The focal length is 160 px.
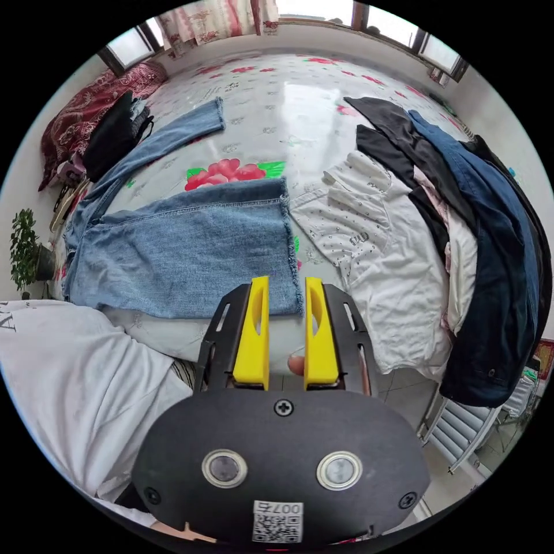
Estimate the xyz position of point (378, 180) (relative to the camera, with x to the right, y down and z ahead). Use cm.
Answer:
(22.8, -23.0, 27.9)

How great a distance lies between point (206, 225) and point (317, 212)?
0.223 metres

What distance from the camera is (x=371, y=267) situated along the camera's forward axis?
0.270 meters

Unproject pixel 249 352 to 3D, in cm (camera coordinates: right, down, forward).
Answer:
(-1.3, 3.2, 6.8)

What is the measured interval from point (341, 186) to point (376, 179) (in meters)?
0.098

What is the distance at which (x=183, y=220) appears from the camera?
1.005 feet

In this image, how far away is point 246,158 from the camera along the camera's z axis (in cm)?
31.8

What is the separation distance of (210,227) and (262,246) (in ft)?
0.386

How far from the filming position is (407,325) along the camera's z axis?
0.263 metres

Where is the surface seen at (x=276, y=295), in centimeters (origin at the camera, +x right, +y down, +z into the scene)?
(-0.2, 2.1, 27.6)

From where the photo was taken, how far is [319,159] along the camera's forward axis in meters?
0.307

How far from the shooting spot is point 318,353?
0.067m

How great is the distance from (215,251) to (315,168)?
11.15 inches

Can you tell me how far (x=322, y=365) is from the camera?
6.2 centimetres

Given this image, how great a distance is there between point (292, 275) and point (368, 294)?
144 millimetres

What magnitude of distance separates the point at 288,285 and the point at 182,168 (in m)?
0.422

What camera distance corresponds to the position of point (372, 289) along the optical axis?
0.271 meters

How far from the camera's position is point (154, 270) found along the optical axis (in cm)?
29.8
